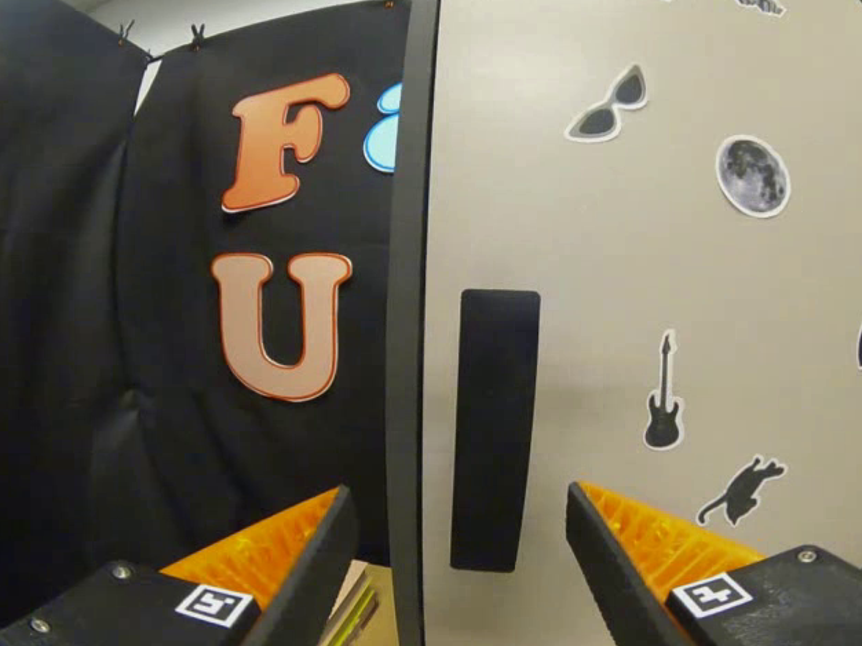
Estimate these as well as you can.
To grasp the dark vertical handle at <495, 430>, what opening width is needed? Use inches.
1.2 inches
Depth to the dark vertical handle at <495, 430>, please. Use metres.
0.170 metres
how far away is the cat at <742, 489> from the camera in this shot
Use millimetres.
186 millimetres
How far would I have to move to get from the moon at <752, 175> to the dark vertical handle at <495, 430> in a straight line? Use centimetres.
18.6 centimetres
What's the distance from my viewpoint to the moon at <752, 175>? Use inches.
7.2 inches
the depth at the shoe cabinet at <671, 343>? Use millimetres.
188 millimetres
